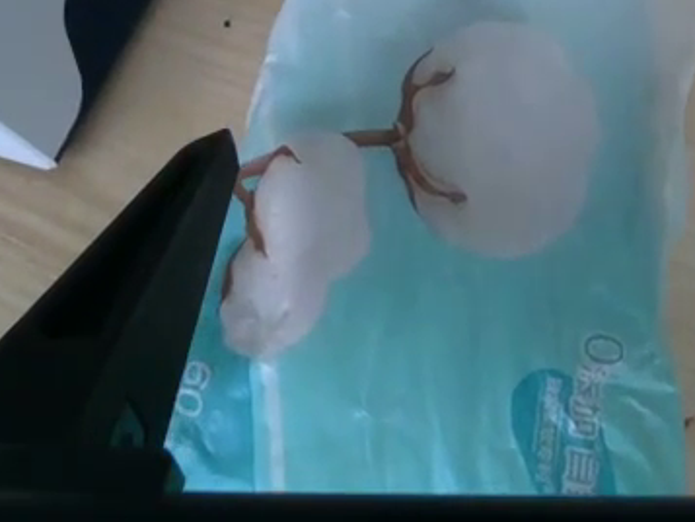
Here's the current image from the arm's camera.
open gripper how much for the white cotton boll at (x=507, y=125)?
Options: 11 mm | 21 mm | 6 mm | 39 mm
39 mm
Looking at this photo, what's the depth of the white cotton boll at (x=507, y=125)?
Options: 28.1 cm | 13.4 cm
13.4 cm
